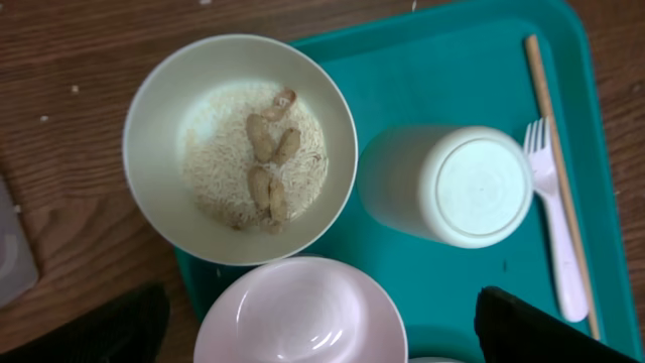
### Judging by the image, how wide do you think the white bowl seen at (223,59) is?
around 12.1 cm

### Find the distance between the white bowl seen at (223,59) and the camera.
around 18.1 cm

